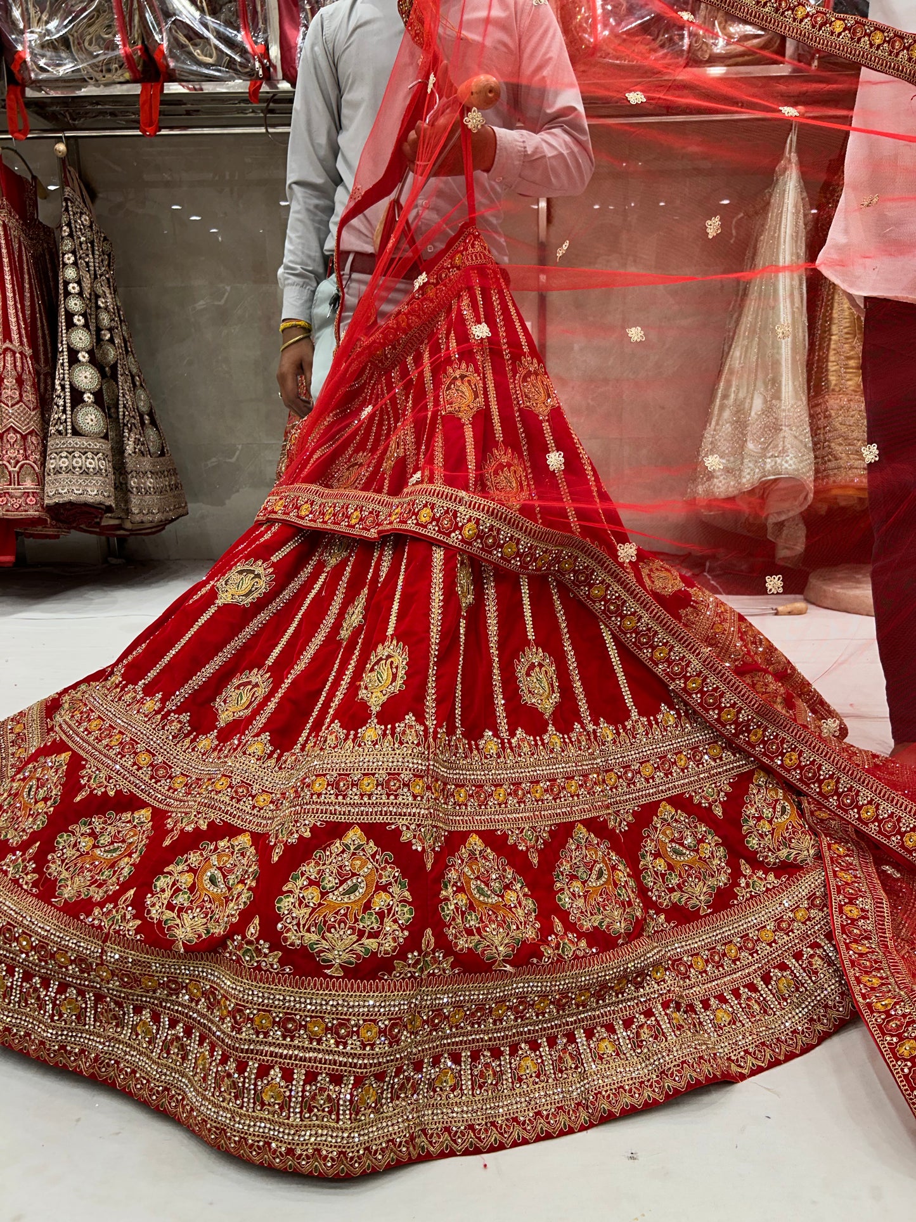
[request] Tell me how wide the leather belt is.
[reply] 0.04 m
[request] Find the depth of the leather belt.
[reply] 2.23 m
